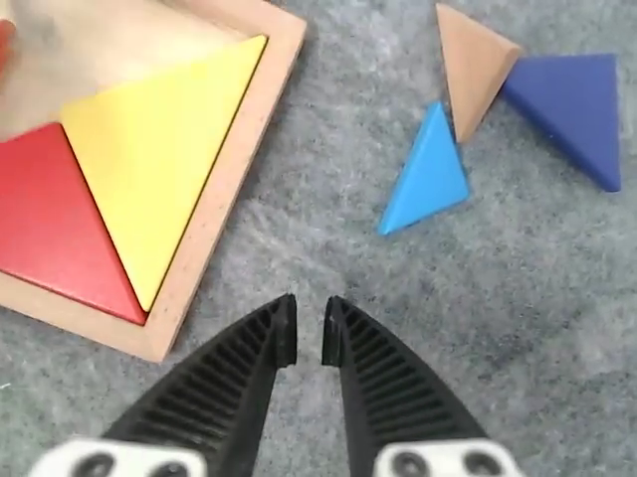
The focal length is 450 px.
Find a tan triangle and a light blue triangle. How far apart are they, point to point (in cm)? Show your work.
Tan triangle: at (473, 65), depth ≈ 15.1 cm
Light blue triangle: at (428, 174), depth ≈ 15.2 cm
Gap in the image plane ≈ 3.9 cm
Depth gap = 15.2 − 15.1 = 0.1 cm
Distance = √(gap in the image plane² + depth gap²) = √(3.9² + 0.1²) = 3.9 cm
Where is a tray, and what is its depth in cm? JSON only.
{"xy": [217, 202], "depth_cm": 14.6}
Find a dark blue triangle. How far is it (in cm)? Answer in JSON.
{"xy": [572, 104], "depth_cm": 15.8}
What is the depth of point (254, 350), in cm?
10.8
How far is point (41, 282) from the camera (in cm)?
14.0
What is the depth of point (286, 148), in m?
0.157
